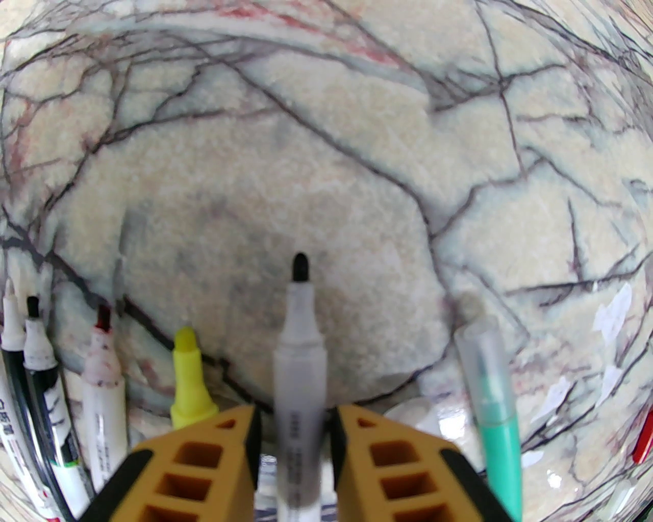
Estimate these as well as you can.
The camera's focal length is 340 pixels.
### Checking: how far is the grey pen seen at 301,356 from my camera right now in inches?
Approx. 3.4 inches.

### What depth does the camera see the spot at 235,372 at in inches?
Approx. 3.8 inches.

### please estimate depth for the spot at 567,157
I need it in inches.
Approx. 3.7 inches.

### What depth would a depth sensor at the camera report for the spot at 561,253 in inches?
Approx. 3.8 inches.

### Estimate, in the real 3D scene, the distance from the grey pen seen at 301,356 to the spot at 561,253. I need it in inches.
Approx. 4.0 inches.

### What's the distance to the spot at 145,262 from the camera position in inches?
Approx. 3.9 inches.

